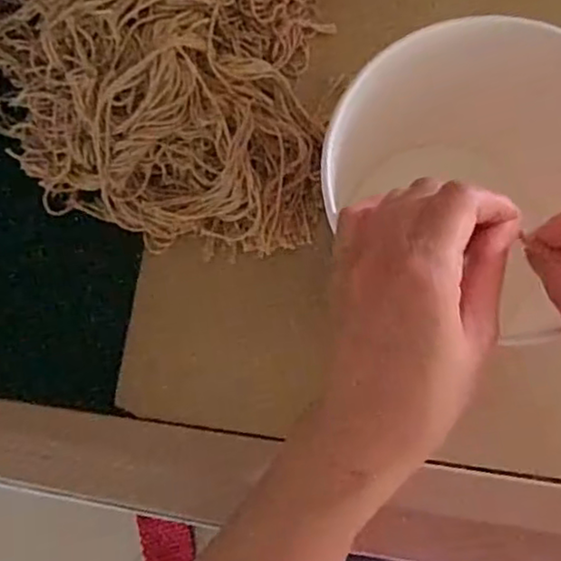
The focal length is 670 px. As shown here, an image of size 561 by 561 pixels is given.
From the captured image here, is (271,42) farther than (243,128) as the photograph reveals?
Yes

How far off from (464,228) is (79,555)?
60.3 cm

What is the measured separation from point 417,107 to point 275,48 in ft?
0.443

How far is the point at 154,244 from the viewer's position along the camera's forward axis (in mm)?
453

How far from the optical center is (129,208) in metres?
0.441

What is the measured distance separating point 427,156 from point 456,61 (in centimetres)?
7.2

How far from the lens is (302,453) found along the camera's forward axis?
1.059ft

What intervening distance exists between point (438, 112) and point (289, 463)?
8.31 inches

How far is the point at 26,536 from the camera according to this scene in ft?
2.172

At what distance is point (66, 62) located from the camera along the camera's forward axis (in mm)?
415

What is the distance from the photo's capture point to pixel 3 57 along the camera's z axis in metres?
0.464

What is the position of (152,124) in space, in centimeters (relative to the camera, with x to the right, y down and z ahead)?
(-7.9, -9.6, 40.7)

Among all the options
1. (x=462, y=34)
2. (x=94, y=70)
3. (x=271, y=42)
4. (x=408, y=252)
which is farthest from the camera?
(x=271, y=42)

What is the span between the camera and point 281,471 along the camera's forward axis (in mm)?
322

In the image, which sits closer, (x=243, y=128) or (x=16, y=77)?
(x=243, y=128)

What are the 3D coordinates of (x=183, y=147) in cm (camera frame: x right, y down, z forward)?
(-6.2, -8.6, 42.5)

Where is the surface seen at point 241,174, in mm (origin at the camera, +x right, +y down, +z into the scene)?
(-25, -67, 418)

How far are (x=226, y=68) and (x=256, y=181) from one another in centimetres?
7.4

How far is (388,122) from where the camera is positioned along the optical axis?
385 millimetres

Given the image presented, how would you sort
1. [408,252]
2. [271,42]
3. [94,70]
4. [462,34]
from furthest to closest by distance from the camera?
[271,42], [94,70], [462,34], [408,252]

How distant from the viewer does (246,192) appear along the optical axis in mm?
423

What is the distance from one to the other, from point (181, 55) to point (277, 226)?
12.3 centimetres

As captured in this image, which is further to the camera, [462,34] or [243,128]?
[243,128]
